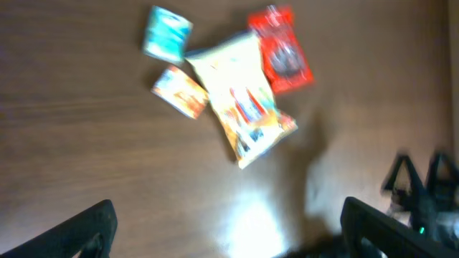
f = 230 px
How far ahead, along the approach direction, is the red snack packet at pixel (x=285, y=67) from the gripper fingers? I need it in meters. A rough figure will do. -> About 0.40 m.
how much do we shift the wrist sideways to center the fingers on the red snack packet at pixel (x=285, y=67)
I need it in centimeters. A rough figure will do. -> Right 11 cm.
